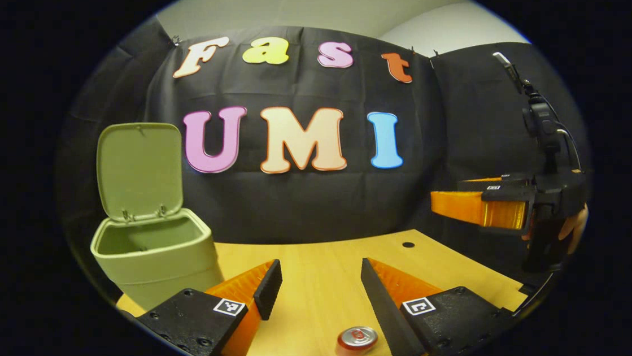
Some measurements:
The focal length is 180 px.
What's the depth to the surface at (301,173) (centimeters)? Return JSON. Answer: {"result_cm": 69.5}
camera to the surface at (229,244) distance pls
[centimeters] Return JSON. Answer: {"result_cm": 62.7}
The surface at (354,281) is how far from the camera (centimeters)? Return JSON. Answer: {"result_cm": 41.5}
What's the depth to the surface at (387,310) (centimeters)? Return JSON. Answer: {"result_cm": 6.4}
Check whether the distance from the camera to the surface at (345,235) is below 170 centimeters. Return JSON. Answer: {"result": true}
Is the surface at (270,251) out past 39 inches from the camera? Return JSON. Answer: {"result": false}
